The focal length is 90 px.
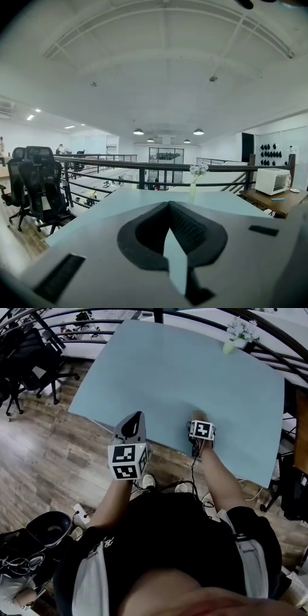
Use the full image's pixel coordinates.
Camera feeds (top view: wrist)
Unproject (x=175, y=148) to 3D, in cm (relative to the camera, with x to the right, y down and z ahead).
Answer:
(162.6, -39.5, 678.7)

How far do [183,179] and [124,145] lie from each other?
5.524 metres

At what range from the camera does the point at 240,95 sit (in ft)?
6.300

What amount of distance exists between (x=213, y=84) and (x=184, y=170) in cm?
303.5

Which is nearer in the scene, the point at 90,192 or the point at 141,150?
the point at 90,192

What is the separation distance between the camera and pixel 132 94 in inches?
122.34

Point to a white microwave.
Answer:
(272,180)

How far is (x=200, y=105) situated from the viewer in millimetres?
3235

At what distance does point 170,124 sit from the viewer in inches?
205.70

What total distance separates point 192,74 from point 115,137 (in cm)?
557.7

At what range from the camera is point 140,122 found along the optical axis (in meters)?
5.258

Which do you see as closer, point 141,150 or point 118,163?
point 118,163

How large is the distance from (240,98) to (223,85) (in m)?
0.752

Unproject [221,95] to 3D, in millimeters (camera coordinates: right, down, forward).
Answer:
(2368, -2139, 2408)

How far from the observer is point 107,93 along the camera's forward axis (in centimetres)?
298.2

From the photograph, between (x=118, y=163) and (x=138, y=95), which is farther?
(x=138, y=95)

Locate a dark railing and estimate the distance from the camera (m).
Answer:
(152, 166), 0.978 m

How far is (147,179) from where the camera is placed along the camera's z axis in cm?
692.3

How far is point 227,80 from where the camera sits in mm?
1759
